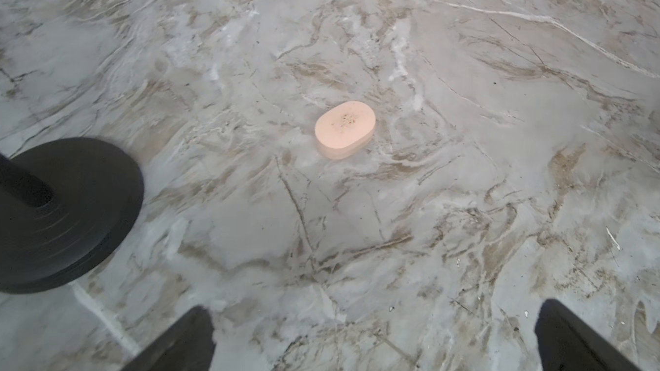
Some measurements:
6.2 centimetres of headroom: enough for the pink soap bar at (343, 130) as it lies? yes
